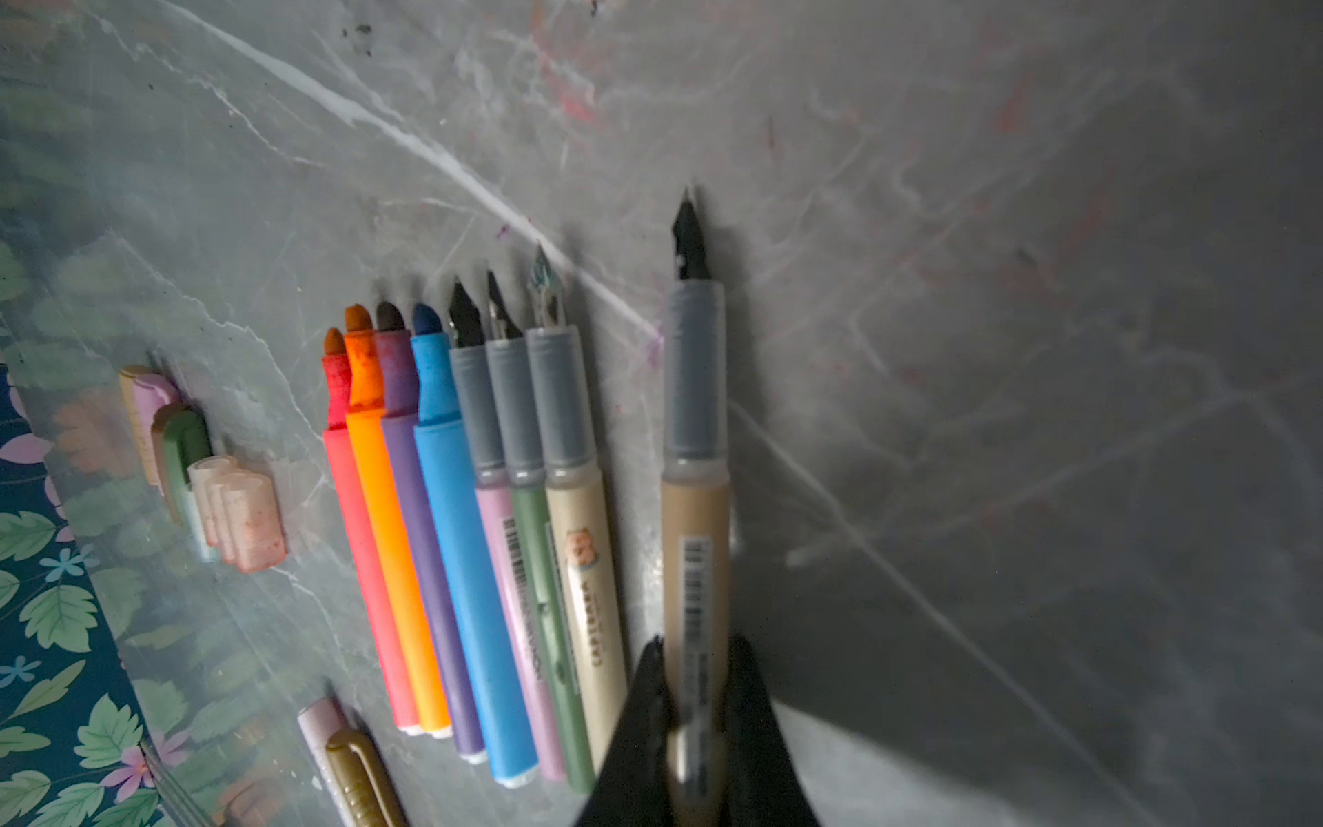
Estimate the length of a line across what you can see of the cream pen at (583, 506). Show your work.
Actual span ~ 1.2 cm
Opposite edges: (549, 511), (605, 504)
Apparent span = sqrt((605 - 549)**2 + (511 - 504)**2) = 56 px
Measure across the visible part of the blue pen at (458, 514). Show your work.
Actual span ~ 12.3 cm
Opposite edges: (415, 306), (516, 786)
Apparent span = sqrt((516 - 415)**2 + (786 - 306)**2) = 491 px
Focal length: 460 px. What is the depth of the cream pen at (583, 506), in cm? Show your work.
Distance = focal length * actual span / apparent span = 460 * 1.2 / 56 = 9.9 cm
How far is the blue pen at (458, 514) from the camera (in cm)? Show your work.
Distance = focal length * actual span / apparent span = 460 * 12.3 / 491 = 11.5 cm
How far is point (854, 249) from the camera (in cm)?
7.1
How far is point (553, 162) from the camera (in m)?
0.093
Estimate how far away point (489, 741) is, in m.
0.126
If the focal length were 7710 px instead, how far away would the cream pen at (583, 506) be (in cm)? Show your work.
Distance = focal length * actual span / apparent span = 7710 * 1.2 / 56 = 165.2 cm
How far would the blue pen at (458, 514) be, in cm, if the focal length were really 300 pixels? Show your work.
Distance = focal length * actual span / apparent span = 300 * 12.3 / 491 = 7.5 cm
